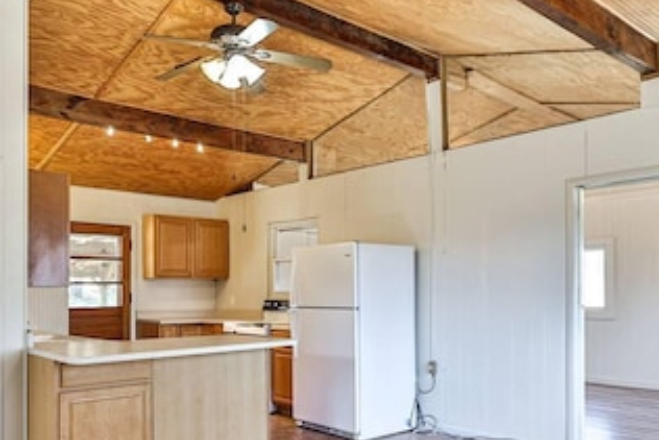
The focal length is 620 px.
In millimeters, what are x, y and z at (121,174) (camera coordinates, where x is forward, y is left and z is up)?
(7267, 2419, 509)

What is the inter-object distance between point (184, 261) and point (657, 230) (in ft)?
19.0

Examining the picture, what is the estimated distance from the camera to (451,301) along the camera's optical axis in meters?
5.32

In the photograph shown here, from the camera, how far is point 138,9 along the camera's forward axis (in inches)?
180

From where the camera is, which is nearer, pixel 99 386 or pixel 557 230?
pixel 99 386

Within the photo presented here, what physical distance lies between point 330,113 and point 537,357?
3.31 metres

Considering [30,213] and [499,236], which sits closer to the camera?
[30,213]

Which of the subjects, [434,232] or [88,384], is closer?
[88,384]

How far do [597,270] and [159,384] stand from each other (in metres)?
6.37

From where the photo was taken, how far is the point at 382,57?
519 cm

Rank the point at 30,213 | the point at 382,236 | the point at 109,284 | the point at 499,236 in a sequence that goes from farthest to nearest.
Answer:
1. the point at 109,284
2. the point at 382,236
3. the point at 499,236
4. the point at 30,213

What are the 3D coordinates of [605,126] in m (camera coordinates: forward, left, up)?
(4.51, -1.92, 0.63)

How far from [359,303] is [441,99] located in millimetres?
1964

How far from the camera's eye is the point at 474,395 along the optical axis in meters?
5.05

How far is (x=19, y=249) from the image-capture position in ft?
12.4

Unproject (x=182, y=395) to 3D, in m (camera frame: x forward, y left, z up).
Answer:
(3.86, 0.95, -1.13)

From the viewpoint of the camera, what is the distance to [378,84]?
6.23 meters

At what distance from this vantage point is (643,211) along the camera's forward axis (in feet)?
25.7

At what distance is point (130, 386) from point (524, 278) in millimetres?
3027

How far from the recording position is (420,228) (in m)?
5.66

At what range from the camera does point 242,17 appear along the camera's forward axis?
4.85 m

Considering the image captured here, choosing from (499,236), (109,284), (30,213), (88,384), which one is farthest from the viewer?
(109,284)

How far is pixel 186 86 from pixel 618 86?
364 centimetres
